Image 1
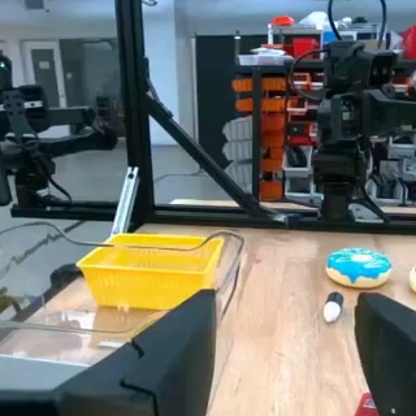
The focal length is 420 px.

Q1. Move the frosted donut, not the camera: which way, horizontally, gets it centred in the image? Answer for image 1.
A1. left

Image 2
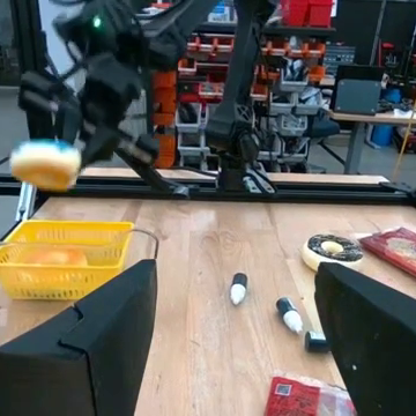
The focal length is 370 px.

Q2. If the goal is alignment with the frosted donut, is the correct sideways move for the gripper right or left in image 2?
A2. left

